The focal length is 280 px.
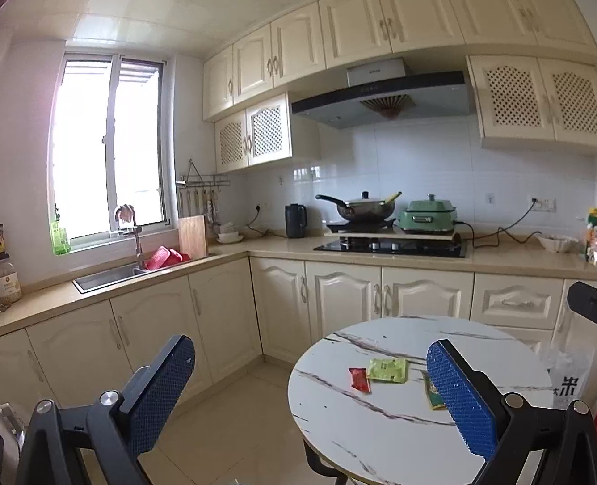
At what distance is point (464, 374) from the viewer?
0.075 m

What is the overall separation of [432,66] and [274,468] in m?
2.094

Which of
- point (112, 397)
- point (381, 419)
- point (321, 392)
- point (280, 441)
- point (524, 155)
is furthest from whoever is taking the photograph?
point (524, 155)

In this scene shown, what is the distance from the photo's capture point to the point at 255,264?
1.744m

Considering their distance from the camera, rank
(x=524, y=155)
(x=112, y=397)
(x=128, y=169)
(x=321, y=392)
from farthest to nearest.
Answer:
(x=128, y=169)
(x=524, y=155)
(x=321, y=392)
(x=112, y=397)

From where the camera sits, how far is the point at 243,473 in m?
0.839

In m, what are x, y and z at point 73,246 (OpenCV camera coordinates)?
(-1.355, -0.005, 1.311)

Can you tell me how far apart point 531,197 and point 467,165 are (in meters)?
0.437

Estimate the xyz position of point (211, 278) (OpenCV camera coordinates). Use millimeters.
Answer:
(-481, 192, 1503)

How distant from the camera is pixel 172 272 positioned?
4.271 ft

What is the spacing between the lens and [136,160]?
5.782 feet

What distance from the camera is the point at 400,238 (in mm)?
1289

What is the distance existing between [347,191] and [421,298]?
977 millimetres

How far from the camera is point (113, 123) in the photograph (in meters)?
1.540

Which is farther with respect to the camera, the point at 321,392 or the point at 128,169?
the point at 128,169

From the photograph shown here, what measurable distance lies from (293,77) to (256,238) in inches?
47.05

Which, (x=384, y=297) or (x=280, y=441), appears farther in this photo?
(x=384, y=297)

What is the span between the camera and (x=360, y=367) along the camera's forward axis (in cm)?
45.8

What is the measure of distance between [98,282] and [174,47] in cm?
183.2

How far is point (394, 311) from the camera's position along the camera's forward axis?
125.8cm

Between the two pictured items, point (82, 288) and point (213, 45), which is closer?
point (82, 288)

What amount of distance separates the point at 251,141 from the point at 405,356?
185.2 centimetres

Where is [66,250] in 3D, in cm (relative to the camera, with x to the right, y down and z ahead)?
(-136.0, 1.4, 125.0)
